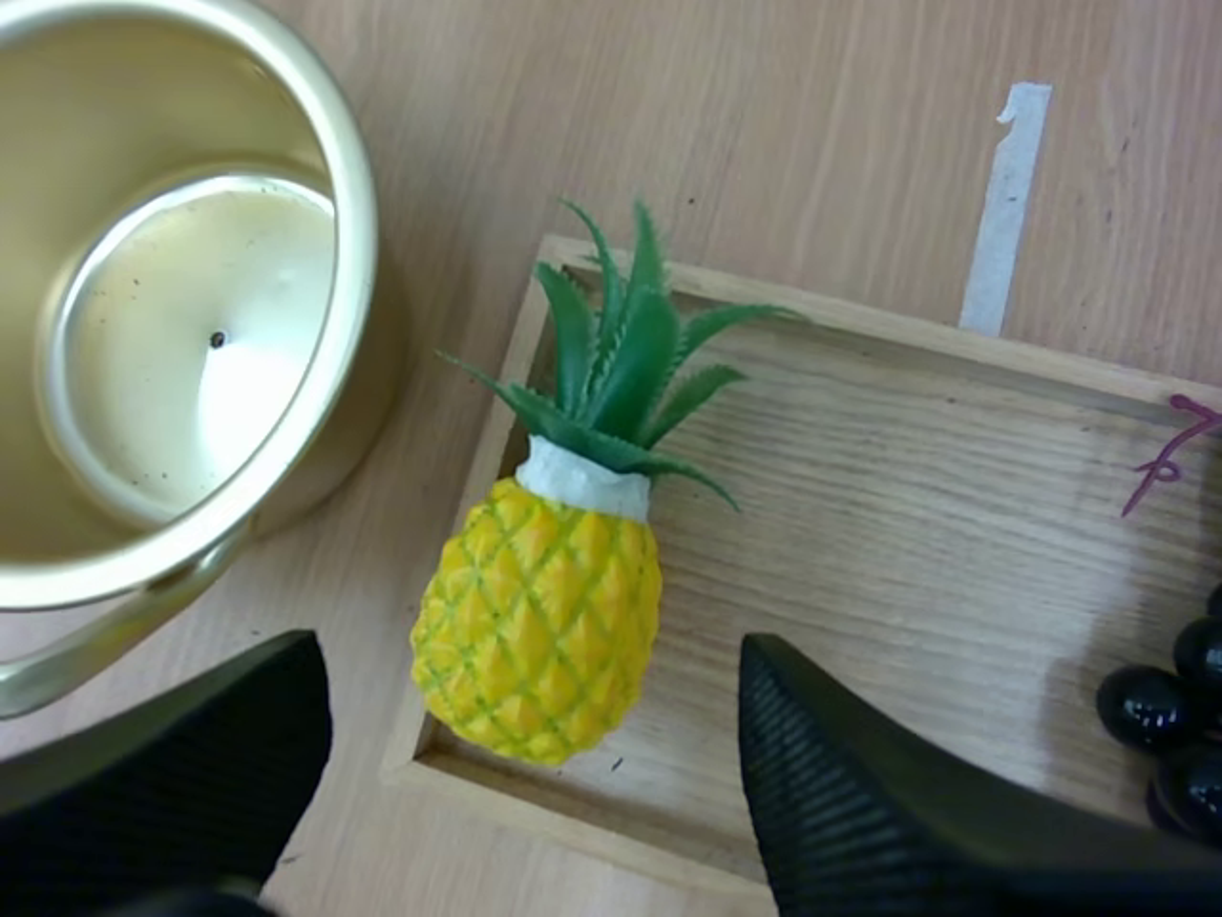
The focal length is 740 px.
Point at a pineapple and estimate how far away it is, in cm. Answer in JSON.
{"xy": [537, 629], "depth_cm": 15.7}
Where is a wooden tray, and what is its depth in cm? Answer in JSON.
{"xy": [930, 478], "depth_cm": 20.7}
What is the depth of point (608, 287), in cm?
17.9
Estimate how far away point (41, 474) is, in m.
0.23
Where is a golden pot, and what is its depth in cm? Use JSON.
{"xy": [188, 218], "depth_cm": 25.3}
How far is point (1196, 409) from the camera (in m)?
0.18
